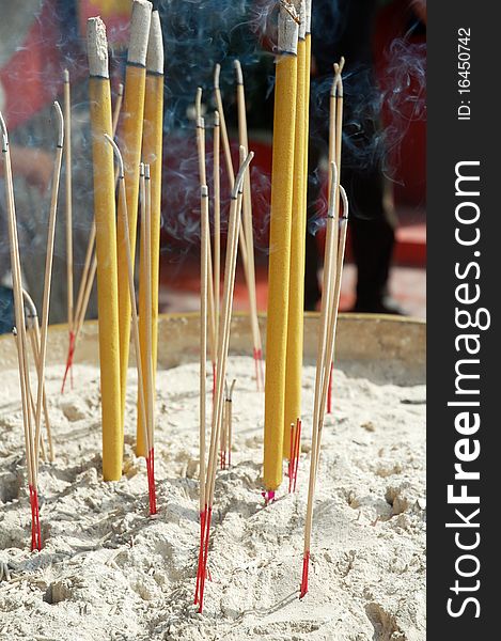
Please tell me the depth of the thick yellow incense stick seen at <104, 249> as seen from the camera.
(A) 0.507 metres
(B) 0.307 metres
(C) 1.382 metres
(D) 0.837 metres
D
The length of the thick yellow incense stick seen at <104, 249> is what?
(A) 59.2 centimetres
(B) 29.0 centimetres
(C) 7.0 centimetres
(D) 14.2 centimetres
B
